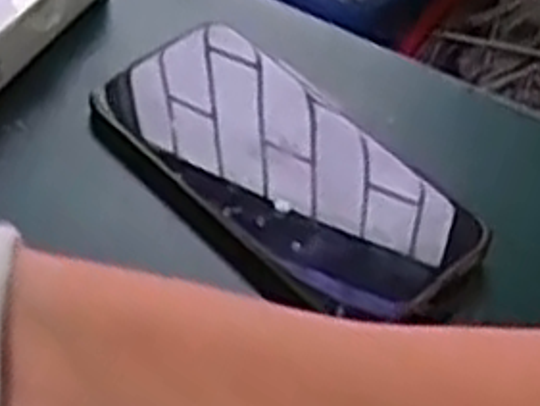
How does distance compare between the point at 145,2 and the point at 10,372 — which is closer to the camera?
the point at 10,372

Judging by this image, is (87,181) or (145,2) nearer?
(87,181)

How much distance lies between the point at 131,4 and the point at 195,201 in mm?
127

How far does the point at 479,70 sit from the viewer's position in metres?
1.41

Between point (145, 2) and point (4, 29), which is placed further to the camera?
point (145, 2)

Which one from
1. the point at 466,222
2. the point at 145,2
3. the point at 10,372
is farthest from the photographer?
the point at 145,2

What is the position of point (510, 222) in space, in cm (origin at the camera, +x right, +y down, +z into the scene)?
(9.3, 0.7, 49.8)

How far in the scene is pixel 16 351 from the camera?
28.9 centimetres

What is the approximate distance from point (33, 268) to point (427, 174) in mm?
234

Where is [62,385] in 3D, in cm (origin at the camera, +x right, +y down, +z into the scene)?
(-4.8, 4.2, 29.2)

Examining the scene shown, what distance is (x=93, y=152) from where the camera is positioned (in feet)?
1.67

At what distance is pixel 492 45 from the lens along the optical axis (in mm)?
1392

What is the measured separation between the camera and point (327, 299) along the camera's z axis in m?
0.47

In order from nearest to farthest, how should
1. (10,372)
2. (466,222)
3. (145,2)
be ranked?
(10,372) < (466,222) < (145,2)

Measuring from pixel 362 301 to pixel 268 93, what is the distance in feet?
0.37

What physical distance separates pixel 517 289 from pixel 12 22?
0.730ft

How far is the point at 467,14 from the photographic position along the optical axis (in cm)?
142.6

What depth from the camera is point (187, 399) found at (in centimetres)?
29.8

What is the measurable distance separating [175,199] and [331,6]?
37.11 inches

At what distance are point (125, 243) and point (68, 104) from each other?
0.07m

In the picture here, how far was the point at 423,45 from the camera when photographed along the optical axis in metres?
1.42

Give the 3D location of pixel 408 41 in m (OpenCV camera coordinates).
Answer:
(0.153, -0.179, 1.418)

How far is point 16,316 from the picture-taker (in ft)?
0.95
